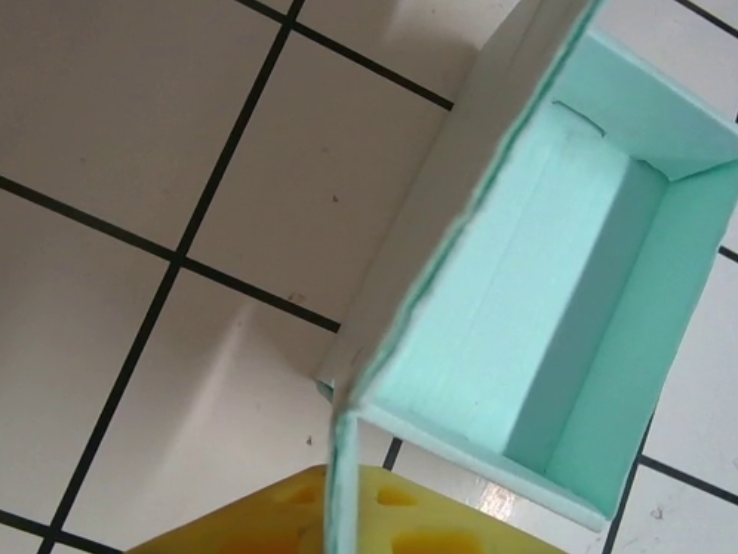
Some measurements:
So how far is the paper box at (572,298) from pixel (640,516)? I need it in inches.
3.7 inches.

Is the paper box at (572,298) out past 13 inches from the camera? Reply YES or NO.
NO.

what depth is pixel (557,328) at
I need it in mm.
237 millimeters.

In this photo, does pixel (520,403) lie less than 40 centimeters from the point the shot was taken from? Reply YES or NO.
YES.

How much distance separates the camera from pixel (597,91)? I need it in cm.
22.8 centimeters.

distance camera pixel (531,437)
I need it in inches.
9.1 inches.

